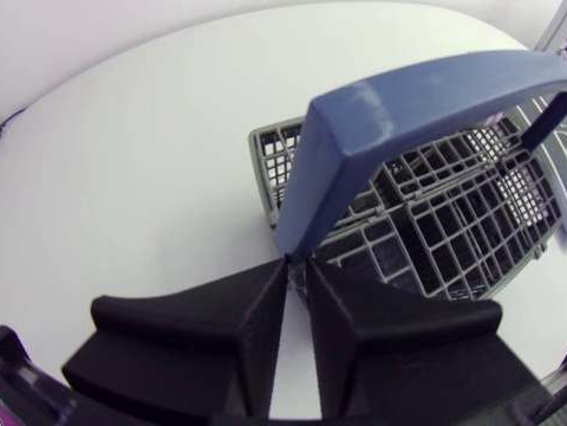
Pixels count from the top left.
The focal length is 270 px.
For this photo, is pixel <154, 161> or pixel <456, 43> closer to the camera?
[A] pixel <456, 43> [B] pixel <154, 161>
[B]
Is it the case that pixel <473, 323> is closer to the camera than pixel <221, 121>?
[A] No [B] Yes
[B]
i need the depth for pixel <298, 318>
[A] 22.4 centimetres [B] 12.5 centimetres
[A]
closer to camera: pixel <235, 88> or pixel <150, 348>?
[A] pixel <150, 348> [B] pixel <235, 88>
[A]
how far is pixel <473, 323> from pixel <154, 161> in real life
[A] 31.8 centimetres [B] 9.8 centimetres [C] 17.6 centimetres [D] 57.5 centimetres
[A]
